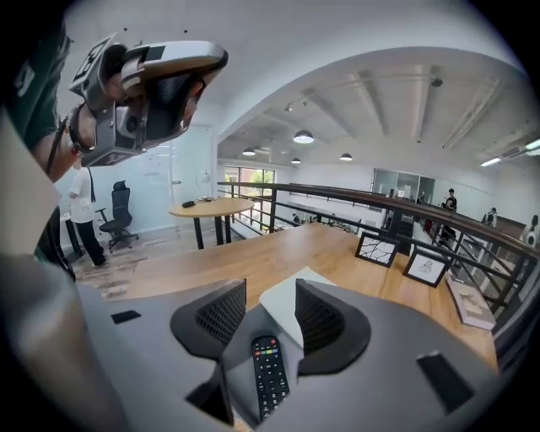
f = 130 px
[request] does the spot at (296, 328) sit closer to the lens than the spot at (224, 129) does
[reply] yes
[request] How far into the scene is the spot at (351, 141), counting from the camera? [m] Number only.
[reply] 4.88
[request] How far is the spot at (239, 102) from where the picture was taken? [m] Number only.
[reply] 1.81
[request] What's the z-distance of the spot at (229, 105) from the camera? [m] Number only.
[reply] 2.15
[request] Of the spot at (316, 109) and the spot at (205, 172), which has the smaller depth?
[reply] spot at (205, 172)
[request] Between the spot at (239, 102) and the spot at (351, 141), what's the distance? [m] Number only.
[reply] 5.51
